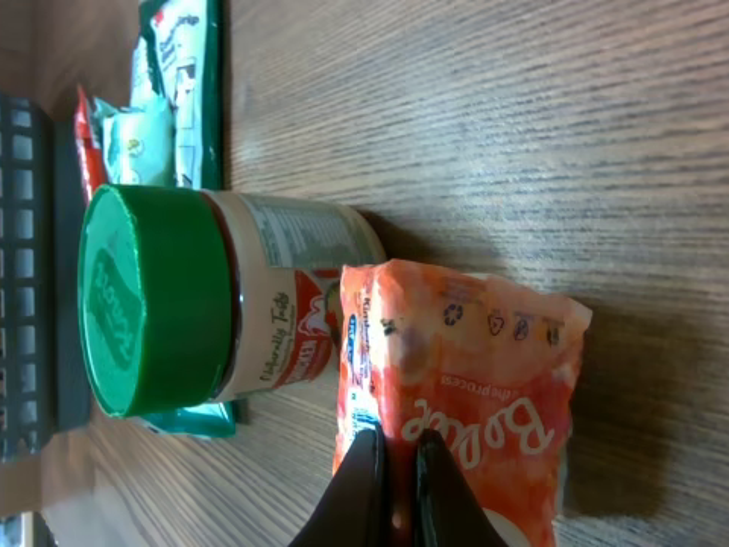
Find the distance between pixel [500, 391] and the camera. Use cm. Just the number.
Answer: 9.3
what depth is pixel [79, 216] at
Use cm. Just the number.
Answer: 50.7
Which is the more faraway one, pixel [148, 461] or pixel [243, 215]?
Answer: pixel [148, 461]
Is the separation between pixel [211, 448] and the camera under 10 centimeters? Reply YES or NO.
Answer: NO
i need the depth for pixel [679, 237]
Use cm. Just the number.
Answer: 10.5
Where along the depth axis is pixel [705, 265], counting from the camera, in cm? Just the number.
Answer: 10.1
Please estimate how far pixel [243, 215] lies from pixel [679, 237]. Use cm. Just the number.
Answer: 11.2
